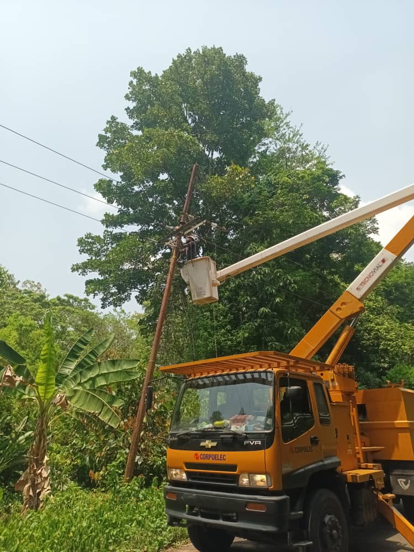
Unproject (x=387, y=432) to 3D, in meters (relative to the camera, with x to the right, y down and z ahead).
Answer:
(3.03, 2.63, 6.84)

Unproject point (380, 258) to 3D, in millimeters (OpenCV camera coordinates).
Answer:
(3452, -358, 8133)

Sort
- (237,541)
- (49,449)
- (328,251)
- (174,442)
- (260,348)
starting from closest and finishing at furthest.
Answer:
(174,442) < (237,541) < (49,449) < (260,348) < (328,251)

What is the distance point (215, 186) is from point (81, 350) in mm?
11472

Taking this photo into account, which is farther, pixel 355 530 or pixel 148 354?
pixel 148 354

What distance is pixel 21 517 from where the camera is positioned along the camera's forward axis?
7.49 m

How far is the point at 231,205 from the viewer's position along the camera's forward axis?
20500mm

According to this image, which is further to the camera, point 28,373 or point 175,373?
point 28,373

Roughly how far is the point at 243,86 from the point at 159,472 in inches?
818

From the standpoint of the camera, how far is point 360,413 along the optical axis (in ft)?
23.4

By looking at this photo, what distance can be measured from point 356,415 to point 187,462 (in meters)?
3.05

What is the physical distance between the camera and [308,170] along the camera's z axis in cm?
2230

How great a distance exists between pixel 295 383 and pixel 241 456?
1.22 meters

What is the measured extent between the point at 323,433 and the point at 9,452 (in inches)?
325

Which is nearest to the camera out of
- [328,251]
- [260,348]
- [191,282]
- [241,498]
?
[241,498]

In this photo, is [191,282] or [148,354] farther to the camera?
[148,354]

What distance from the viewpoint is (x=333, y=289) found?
21.2 metres

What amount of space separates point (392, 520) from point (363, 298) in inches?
152

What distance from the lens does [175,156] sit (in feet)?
66.6

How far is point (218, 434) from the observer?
5062mm

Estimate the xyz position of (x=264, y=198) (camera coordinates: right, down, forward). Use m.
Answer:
(2.71, -3.65, 19.31)

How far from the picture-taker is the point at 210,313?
58.9 feet

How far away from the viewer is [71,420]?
12.4 metres
